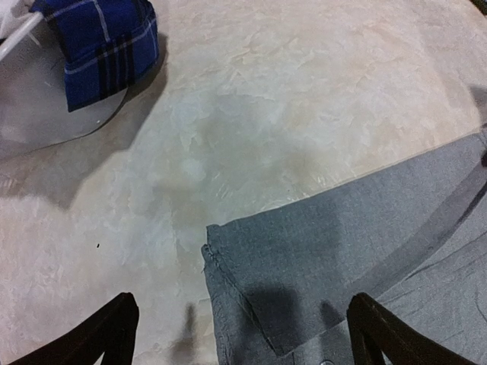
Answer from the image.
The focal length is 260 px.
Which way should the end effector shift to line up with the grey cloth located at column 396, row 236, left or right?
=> right
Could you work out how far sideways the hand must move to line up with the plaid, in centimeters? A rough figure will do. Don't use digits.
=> left: ten centimetres
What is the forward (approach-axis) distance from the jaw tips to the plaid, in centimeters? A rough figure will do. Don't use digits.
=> twelve centimetres
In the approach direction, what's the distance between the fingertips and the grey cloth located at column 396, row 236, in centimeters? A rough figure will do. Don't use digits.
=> eight centimetres
